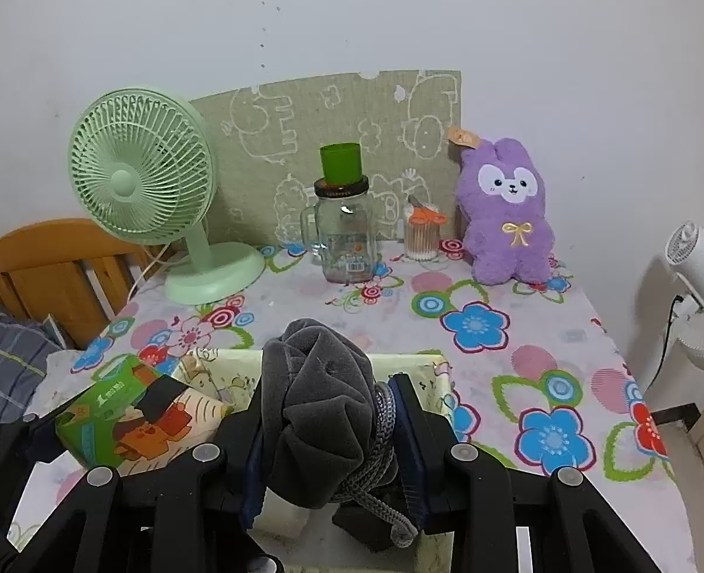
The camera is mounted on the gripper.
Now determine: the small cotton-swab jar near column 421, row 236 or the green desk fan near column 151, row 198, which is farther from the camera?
The small cotton-swab jar is the farther one.

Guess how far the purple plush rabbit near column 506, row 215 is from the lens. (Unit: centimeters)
Somewhere near 44.8cm.

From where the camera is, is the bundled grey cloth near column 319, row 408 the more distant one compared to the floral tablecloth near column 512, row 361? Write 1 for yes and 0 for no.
0

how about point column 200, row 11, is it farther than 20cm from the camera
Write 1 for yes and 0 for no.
1

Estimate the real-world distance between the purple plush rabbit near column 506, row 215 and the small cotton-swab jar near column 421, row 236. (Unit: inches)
5.2in

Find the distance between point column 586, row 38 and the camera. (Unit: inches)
It's roughly 15.1in from the lens.

